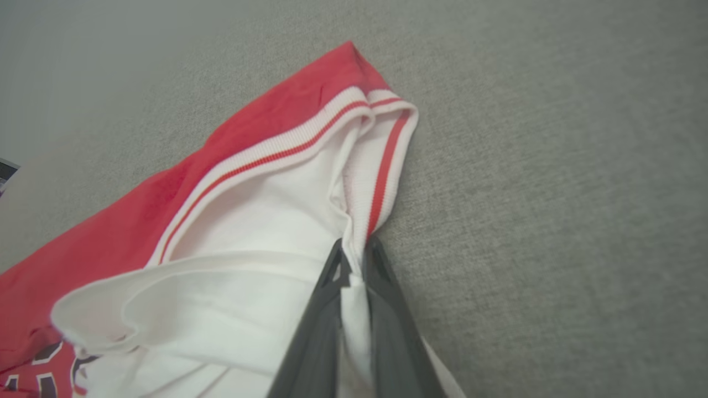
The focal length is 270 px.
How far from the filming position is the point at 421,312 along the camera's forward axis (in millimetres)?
78

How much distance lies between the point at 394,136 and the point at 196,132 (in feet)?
0.407

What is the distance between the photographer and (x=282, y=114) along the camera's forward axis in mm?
108

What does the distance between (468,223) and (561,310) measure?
0.100ft

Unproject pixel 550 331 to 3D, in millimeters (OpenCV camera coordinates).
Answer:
(47, 32, 65)

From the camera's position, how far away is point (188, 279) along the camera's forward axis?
9.8 centimetres

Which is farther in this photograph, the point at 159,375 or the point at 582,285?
the point at 159,375

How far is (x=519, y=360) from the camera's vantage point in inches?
2.57

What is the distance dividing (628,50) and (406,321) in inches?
4.51

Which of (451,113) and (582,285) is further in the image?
(451,113)

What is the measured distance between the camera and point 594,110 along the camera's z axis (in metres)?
0.082

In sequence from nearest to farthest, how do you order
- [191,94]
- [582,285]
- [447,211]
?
[582,285] → [447,211] → [191,94]

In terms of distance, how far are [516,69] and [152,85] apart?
0.279m

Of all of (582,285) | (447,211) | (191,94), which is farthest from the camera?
(191,94)

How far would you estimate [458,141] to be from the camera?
0.309ft

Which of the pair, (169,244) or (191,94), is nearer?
(169,244)

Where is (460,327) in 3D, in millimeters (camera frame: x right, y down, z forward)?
(28, 34, 73)

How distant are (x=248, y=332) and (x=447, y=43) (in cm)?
13.7

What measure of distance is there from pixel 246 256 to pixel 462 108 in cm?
9.4

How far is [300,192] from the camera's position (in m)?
0.096

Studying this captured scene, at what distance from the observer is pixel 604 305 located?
0.062 m

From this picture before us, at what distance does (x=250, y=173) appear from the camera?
0.317 ft

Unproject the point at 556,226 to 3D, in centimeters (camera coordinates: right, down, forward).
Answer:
(5.4, 0.8, 7.3)
